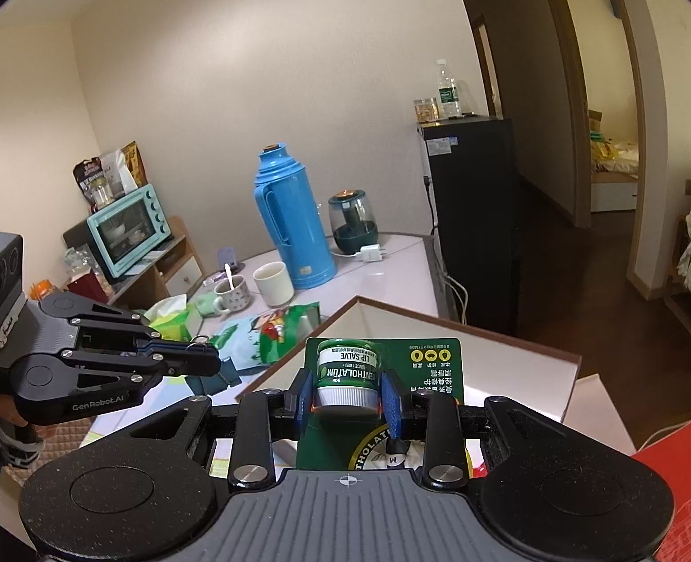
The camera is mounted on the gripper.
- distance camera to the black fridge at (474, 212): 41in
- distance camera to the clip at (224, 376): 9in
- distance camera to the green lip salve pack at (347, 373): 5in
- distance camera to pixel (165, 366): 7in
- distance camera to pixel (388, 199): 53in
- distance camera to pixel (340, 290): 31in
